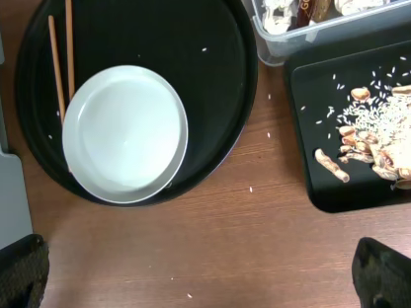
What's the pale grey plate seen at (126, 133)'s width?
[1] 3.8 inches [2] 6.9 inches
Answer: 2
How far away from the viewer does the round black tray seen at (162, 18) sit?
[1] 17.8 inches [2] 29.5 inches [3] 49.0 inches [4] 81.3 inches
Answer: 1
